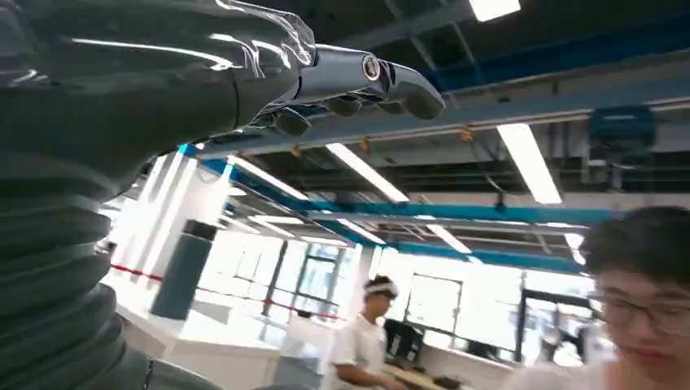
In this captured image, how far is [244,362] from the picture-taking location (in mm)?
567

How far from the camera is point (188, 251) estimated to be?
678mm

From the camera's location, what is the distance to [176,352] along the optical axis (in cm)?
49.1

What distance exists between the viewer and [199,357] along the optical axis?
51.4cm

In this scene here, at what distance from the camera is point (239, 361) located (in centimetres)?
56.1
